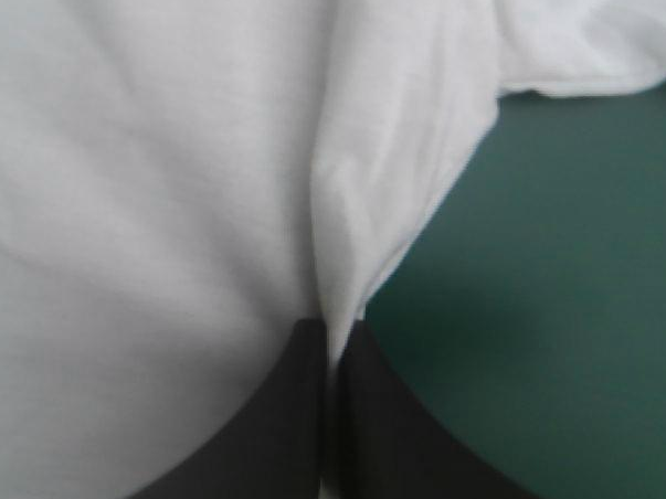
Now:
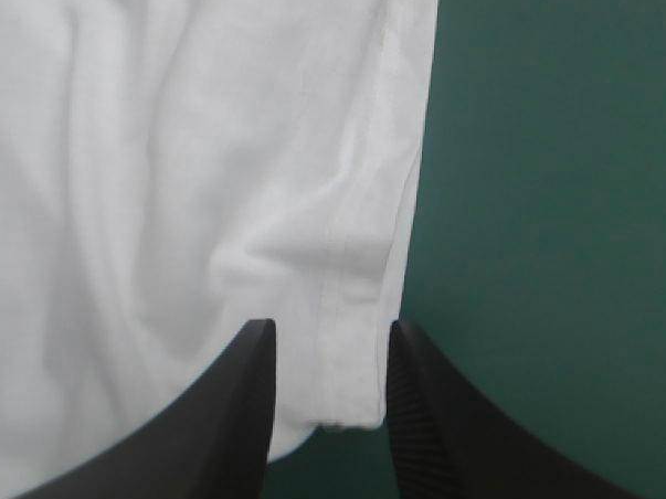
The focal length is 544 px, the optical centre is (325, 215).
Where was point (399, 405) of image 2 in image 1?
on the gripper
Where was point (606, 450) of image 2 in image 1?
out of view
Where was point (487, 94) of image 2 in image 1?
out of view
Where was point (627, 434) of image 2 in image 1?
out of view
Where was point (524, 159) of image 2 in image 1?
out of view
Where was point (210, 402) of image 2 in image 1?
on the gripper
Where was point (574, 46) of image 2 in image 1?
out of view
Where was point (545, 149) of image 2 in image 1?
out of view
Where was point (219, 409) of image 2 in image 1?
on the gripper
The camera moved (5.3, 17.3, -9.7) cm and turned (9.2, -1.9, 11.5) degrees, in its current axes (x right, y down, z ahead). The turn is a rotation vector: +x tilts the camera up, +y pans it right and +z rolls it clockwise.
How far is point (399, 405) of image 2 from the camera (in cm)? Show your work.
Same point in image 1: it moves with the camera, so can't triangulate
Depth ≈ 10.6 cm
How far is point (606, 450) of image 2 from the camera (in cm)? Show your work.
Same point in image 1: out of view, so can't triangulate
Depth ≈ 20.0 cm
